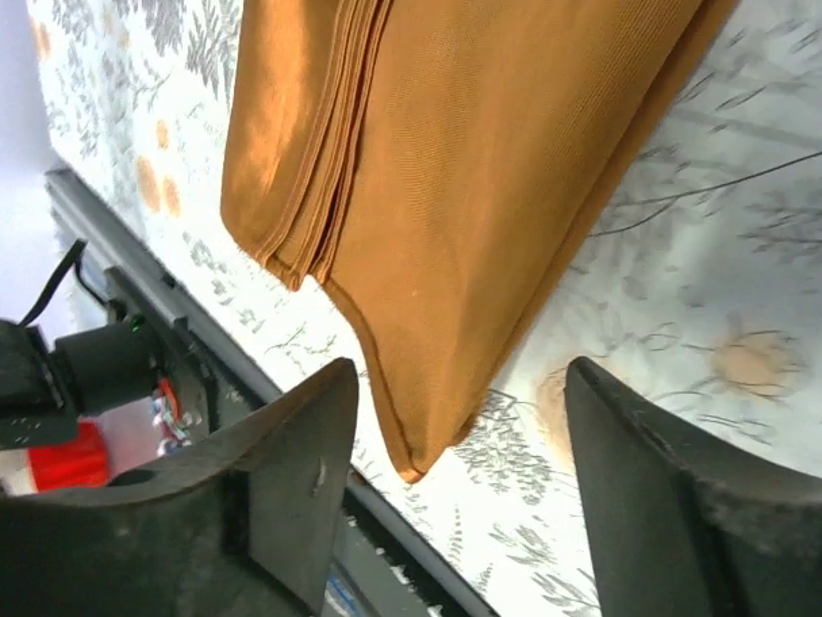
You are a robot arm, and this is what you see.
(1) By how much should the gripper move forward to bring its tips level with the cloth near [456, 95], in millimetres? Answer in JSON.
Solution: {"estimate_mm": 74}
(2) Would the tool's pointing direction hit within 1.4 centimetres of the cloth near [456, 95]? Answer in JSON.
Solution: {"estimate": false}
